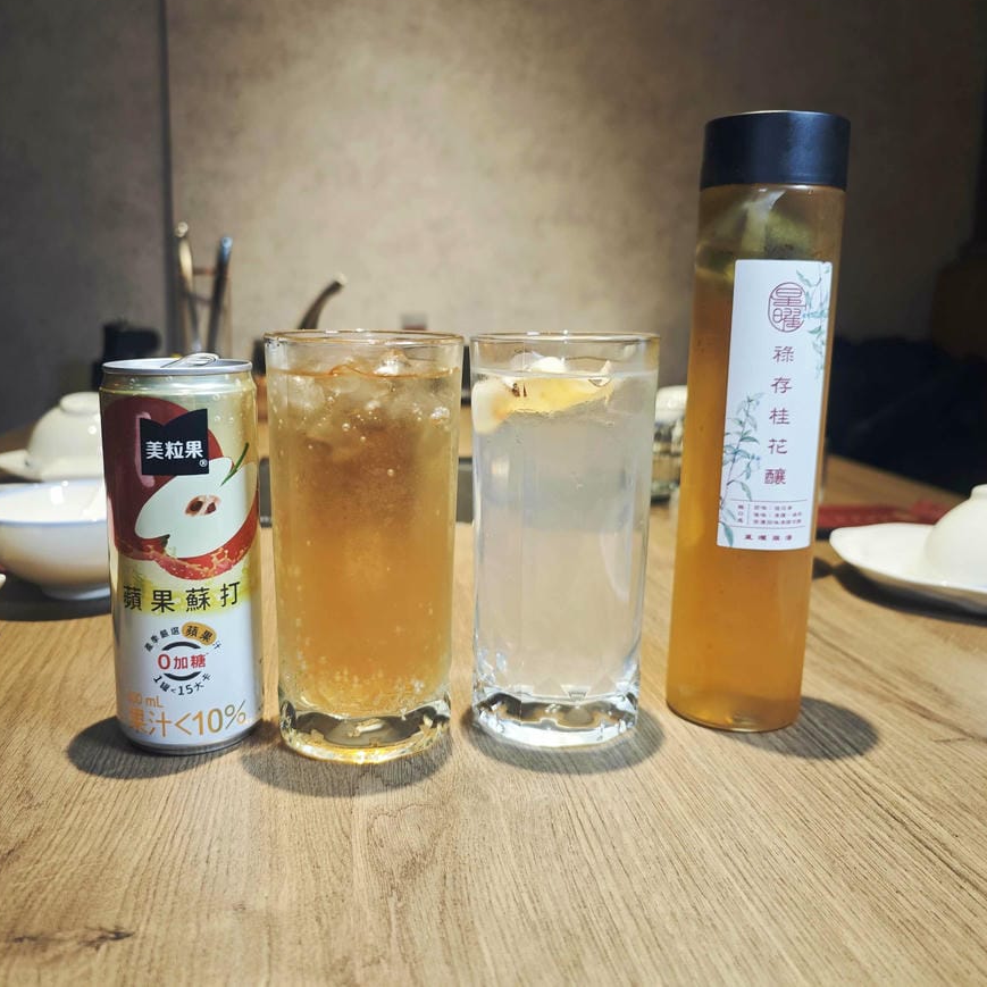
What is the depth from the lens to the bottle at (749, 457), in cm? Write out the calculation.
Edges: (780, 110), (729, 730)
Actual size across the line of sight ≈ 25.3 cm
Size in the image = √((780 - 729)² + (730 - 110)²) = 622 px
Focal length ≈ 910 px
Distance = focal length × actual size / size in the image = 910 × 25.3 / 622 = 37.0 cm
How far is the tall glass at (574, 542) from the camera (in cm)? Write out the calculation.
Edges: (564, 332), (564, 748)
Actual size across the line of sight ≈ 16.9 cm
Size in the image = 748 - 332 = 416 px
Distance = focal length × actual size / size in the image = 910 × 16.9 / 416 = 37.0 cm
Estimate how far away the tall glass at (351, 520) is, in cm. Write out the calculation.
Edges: (362, 329), (362, 765)
Actual size across the line of sight ≈ 16.9 cm
Size in the image = 765 - 329 = 436 px
Distance = focal length × actual size / size in the image = 910 × 16.9 / 436 = 35.3 cm
